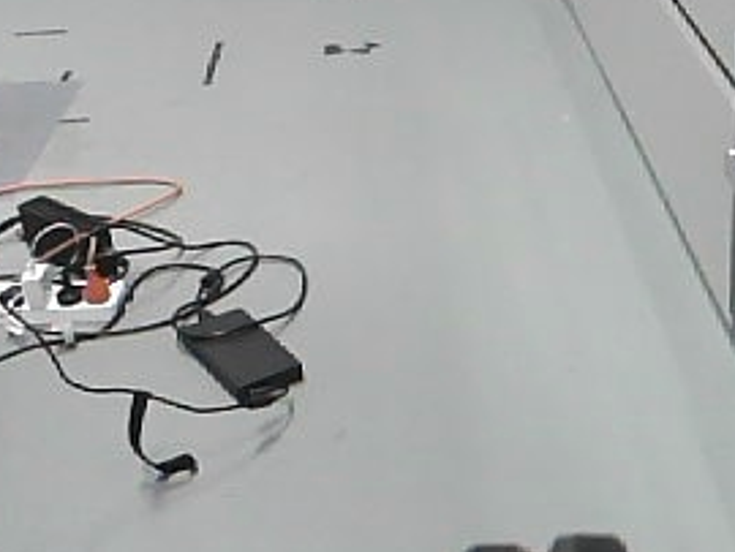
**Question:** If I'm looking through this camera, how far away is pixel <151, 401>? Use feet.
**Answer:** 6.1

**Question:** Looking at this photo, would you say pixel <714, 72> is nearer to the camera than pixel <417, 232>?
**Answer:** yep

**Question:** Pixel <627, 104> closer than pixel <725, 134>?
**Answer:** nope

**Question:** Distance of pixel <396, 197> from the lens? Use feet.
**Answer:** 7.7

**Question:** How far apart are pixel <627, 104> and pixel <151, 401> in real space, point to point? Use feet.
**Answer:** 3.4

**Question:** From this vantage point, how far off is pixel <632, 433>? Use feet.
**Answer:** 5.5

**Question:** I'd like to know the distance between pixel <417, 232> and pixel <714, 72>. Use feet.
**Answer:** 2.3

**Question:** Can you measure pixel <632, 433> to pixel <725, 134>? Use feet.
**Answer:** 1.3

